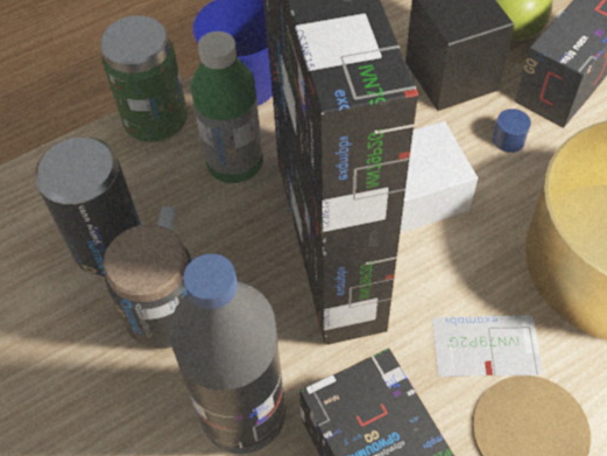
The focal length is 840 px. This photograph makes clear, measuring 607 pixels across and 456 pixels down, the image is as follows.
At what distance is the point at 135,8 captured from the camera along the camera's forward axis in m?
1.938

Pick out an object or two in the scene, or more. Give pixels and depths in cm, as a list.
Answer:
- coaster [531,432]: 65.6 cm
- bottle [226,111]: 71.1 cm
- card [486,346]: 69.9 cm
- box [338,124]: 46.3 cm

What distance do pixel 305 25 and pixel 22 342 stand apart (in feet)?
1.295

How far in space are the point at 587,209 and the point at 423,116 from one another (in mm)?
185

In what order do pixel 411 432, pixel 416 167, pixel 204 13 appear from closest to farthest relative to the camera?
pixel 411 432, pixel 416 167, pixel 204 13

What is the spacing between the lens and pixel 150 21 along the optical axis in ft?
2.488

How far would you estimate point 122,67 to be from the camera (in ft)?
2.419

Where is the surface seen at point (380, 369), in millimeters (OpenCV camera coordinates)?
(57, 105, 623)

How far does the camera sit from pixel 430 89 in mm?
836

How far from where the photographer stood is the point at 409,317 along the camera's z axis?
717mm

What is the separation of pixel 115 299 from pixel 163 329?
5.0 centimetres

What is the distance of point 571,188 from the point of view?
0.776 metres

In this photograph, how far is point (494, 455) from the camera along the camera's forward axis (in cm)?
64.7

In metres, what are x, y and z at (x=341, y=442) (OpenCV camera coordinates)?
(0.027, 0.152, 0.594)

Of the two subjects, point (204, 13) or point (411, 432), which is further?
point (204, 13)

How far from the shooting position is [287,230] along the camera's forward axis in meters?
0.768

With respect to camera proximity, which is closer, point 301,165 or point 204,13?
point 301,165

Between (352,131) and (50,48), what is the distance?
1.564 metres
